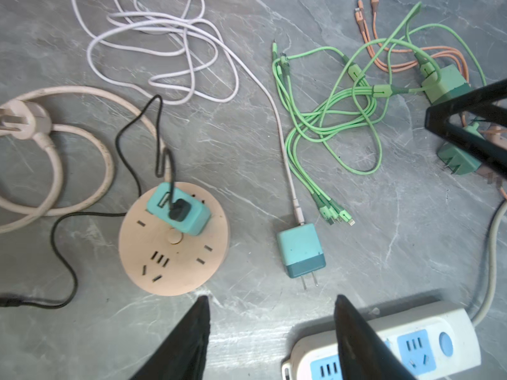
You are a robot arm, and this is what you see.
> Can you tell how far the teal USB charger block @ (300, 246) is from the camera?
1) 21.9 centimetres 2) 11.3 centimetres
1) 21.9 centimetres
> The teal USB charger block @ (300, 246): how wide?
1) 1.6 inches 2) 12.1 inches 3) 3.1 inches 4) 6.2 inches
1) 1.6 inches
